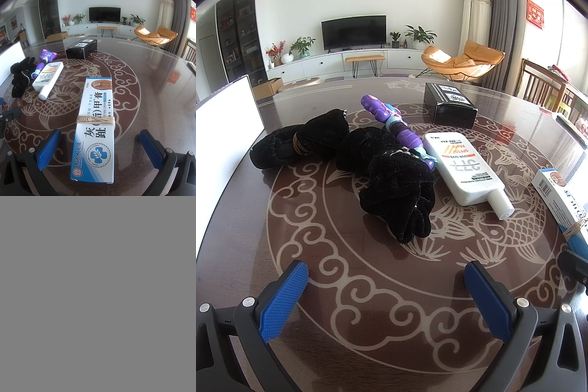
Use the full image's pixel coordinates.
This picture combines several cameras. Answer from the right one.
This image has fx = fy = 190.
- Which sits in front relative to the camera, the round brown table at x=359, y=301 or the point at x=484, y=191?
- The round brown table at x=359, y=301 is the nearer one.
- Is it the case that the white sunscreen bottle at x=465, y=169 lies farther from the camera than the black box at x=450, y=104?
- no
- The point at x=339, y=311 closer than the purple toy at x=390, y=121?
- yes
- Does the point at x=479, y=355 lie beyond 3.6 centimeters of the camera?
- yes
